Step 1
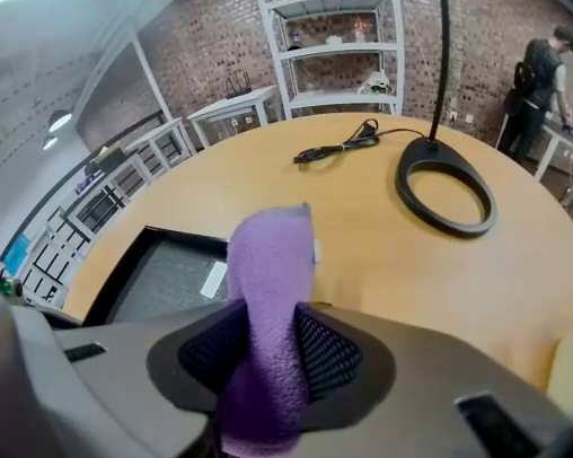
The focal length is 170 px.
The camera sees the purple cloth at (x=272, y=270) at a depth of 10.1 cm.
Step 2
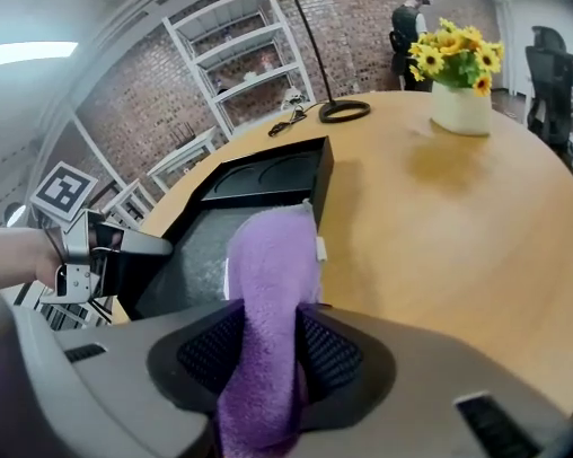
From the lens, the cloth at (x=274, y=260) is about 9.8 cm away.
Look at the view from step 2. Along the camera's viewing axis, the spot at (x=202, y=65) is 123.1 cm out.
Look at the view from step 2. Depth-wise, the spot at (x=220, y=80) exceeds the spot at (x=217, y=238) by 135.1 cm.
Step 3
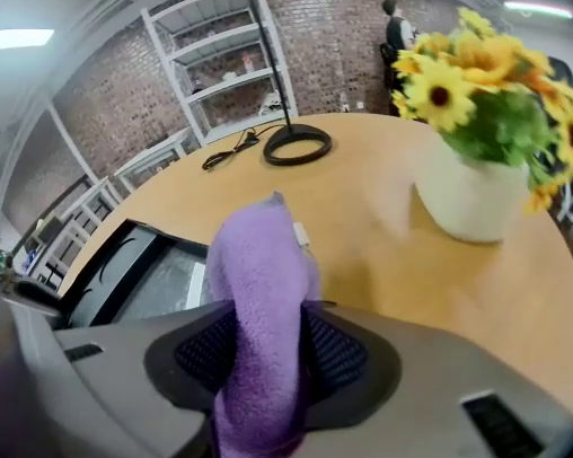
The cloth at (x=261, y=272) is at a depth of 8.9 cm.
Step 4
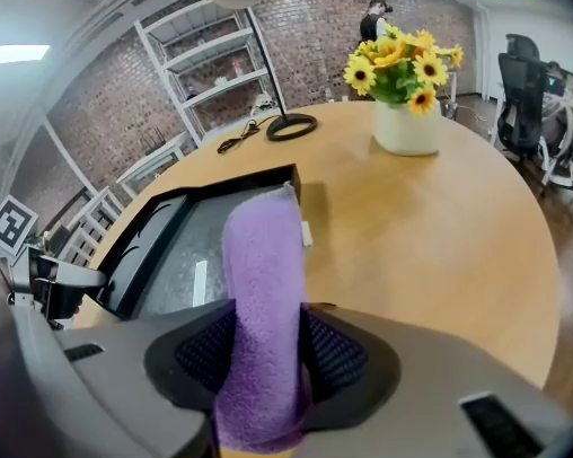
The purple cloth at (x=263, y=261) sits 9.2 cm from the camera.
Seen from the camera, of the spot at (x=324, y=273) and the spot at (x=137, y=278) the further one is the spot at (x=137, y=278).
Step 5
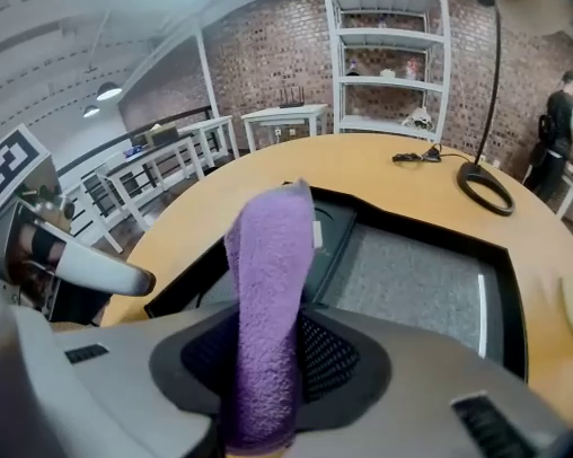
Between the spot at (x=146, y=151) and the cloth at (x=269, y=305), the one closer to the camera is the cloth at (x=269, y=305).
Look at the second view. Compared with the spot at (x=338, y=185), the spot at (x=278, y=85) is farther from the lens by 151.5 cm.
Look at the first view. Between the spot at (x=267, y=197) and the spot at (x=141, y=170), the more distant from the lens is the spot at (x=141, y=170).
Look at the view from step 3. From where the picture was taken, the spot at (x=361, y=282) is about 13.0 cm away.
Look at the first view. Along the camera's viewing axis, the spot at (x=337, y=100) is 119.6 cm out.
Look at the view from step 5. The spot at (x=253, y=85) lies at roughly 200.8 cm from the camera.
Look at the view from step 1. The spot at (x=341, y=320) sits 7.8 cm from the camera.
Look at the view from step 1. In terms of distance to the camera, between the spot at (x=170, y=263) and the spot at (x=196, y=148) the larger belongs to the spot at (x=196, y=148).
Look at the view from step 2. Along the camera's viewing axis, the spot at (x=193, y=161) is 218.7 cm out.
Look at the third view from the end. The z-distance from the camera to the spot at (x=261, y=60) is 138.9 cm.
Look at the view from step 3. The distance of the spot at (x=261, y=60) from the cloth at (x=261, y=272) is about 233.5 cm.
